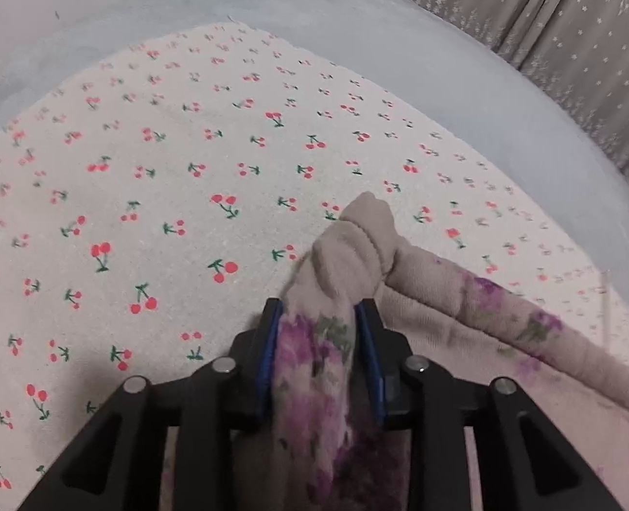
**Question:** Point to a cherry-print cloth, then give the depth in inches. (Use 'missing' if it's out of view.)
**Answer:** x=162, y=200, 5.7 inches

